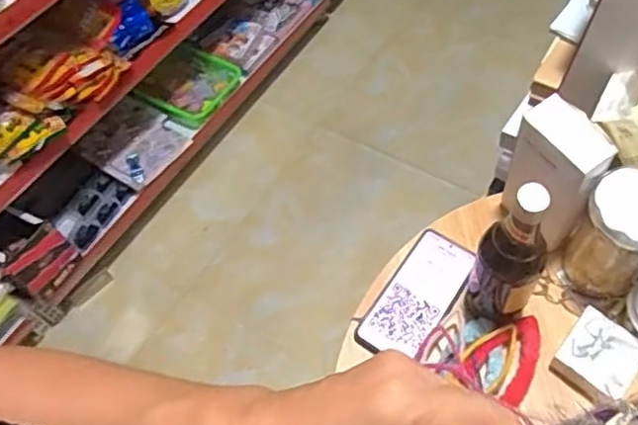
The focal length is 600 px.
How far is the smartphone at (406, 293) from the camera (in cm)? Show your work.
Opposite edges: (452, 241), (372, 354)
Physical size parallel to the image plane: about 16.2 cm
Apparent size = sqrt((452 - 372)^2 + (354 - 241)^2) = 138 px
Distance from the camera = focal length * physical size / apparent size = 600 * 16.2 / 138 = 70.4 cm
